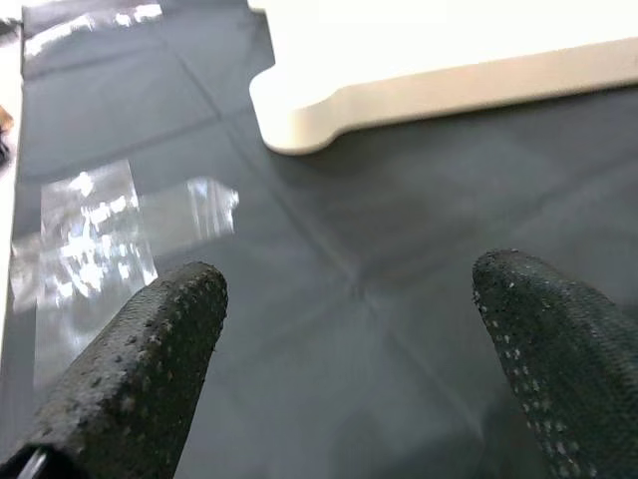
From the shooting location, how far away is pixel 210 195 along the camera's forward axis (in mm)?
231

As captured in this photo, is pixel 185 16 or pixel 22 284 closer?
pixel 22 284

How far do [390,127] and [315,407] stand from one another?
17.8 cm

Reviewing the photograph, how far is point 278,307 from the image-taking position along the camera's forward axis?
172 mm

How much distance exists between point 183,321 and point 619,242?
0.19m

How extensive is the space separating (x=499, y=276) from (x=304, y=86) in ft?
0.60

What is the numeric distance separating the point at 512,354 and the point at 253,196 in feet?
0.55

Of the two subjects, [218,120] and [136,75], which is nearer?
[218,120]

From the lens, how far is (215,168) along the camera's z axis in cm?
24.9

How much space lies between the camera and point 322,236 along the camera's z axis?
0.652ft

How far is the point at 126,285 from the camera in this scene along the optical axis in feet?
0.63

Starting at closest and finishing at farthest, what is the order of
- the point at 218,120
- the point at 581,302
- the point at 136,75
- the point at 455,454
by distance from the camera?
the point at 581,302 < the point at 455,454 < the point at 218,120 < the point at 136,75

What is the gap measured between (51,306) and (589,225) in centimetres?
25.3

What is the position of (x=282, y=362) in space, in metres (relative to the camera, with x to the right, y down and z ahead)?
(-0.014, 0.048, 0.155)

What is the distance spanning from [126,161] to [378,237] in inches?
7.08

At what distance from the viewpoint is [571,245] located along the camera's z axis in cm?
17.8

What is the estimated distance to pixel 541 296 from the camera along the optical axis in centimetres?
7.3

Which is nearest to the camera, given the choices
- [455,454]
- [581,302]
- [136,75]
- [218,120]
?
[581,302]

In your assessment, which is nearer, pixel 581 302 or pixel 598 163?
pixel 581 302

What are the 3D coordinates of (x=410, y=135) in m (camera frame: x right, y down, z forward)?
(0.055, -0.063, 0.246)

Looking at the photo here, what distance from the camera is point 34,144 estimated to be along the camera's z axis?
0.968 ft

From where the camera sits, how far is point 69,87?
363 millimetres

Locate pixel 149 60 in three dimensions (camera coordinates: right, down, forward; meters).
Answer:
(-0.167, -0.174, 0.390)
